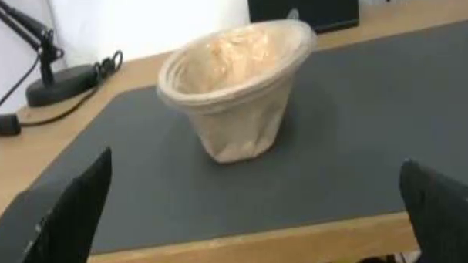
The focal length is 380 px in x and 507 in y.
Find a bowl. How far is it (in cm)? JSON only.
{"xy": [238, 86], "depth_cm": 28.7}
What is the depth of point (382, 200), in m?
0.268
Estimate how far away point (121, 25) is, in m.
0.888
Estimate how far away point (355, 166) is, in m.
0.309
